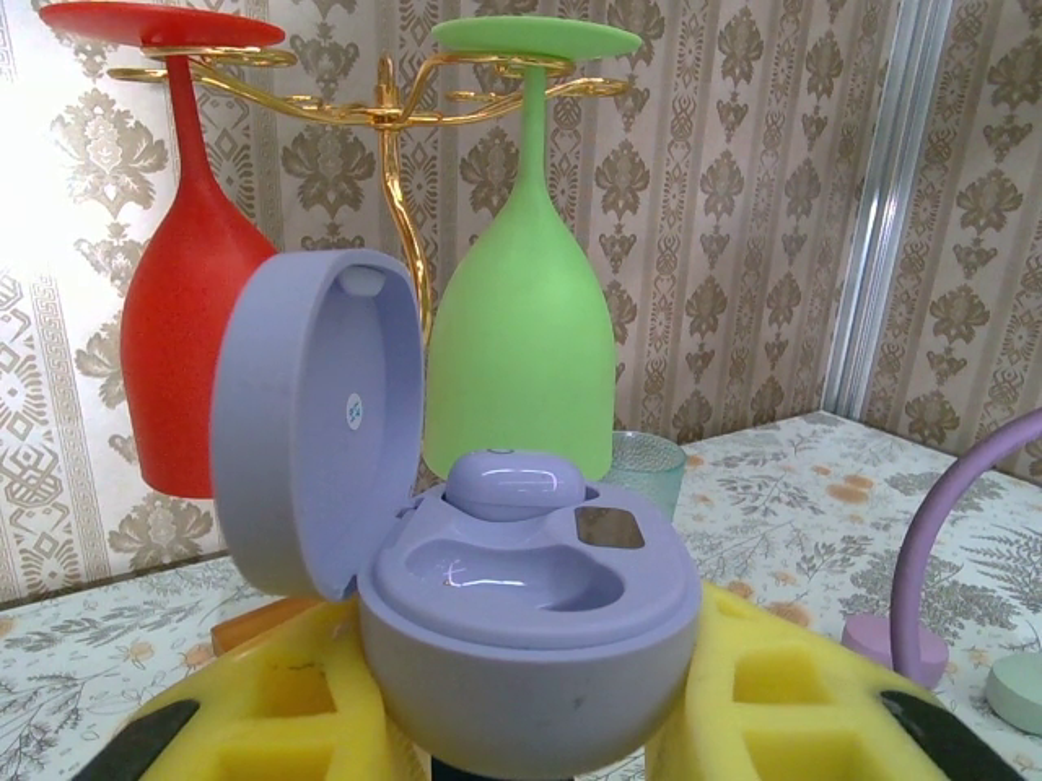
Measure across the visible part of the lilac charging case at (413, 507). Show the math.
Actual size ≈ 5.7 cm
Endpoints: (226, 329), (650, 734)
Size in pixels = √((650 − 226)² + (734 − 329)²) = 586 px
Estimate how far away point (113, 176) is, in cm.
40.0
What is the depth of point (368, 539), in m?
0.079
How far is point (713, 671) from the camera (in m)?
0.064
